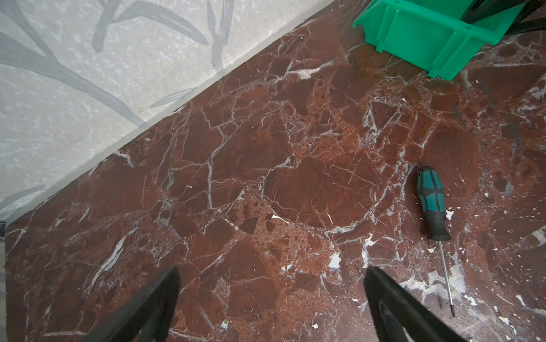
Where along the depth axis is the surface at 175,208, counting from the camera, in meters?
0.330
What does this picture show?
A screwdriver with a black and teal handle lies on a reddish-brown marble-patterned surface, with part of a green bin at the top right, a pale wall or panel with grey streaks at the top left, and two dark gripper fingers at the bottom edge.
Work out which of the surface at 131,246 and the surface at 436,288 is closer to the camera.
surface at 436,288
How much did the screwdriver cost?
Can't tell from the photo.
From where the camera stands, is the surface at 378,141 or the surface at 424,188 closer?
surface at 424,188
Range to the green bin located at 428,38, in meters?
0.266
